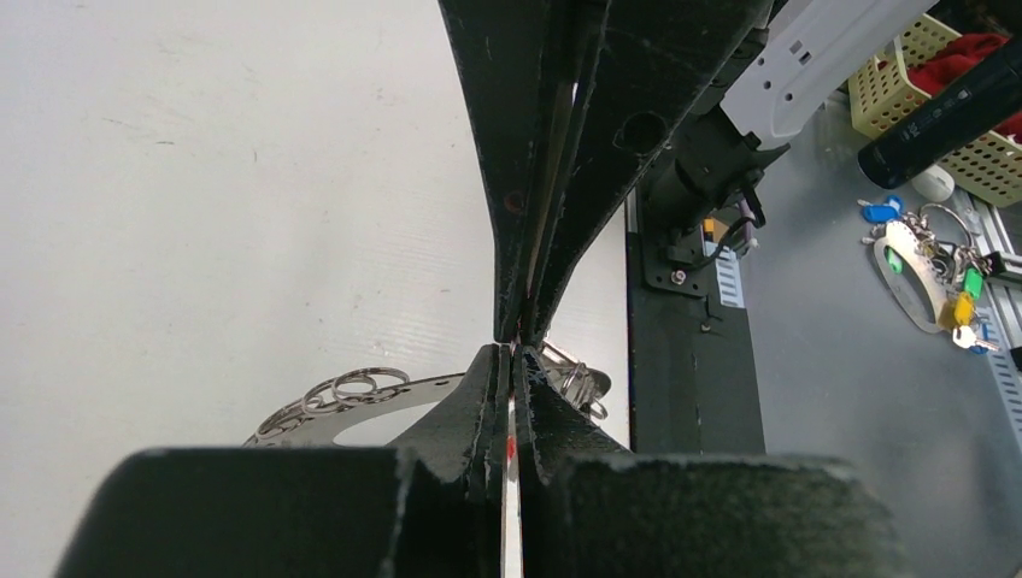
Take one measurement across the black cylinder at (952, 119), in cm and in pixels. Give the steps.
Physical span ≈ 6.5 cm
Endpoints: (935, 95), (968, 141)
Span in pixels = √((968 − 935)² + (141 − 95)²) = 57 px
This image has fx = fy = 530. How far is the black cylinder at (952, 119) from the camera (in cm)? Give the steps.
Depth = focal length × physical span ÷ span in pixels = 530 × 6.5 ÷ 57 = 60.4 cm
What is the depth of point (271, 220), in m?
0.42
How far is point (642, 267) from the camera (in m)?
0.51
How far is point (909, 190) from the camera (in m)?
0.69
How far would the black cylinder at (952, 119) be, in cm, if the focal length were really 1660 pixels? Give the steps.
Depth = focal length × physical span ÷ span in pixels = 1660 × 6.5 ÷ 57 = 189.3 cm
